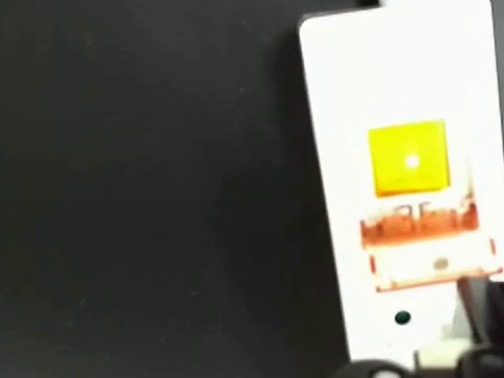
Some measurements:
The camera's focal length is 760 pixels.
gripper aperture needed for the lit yellow square switch @ (409, 158)?
around 2.1 centimeters

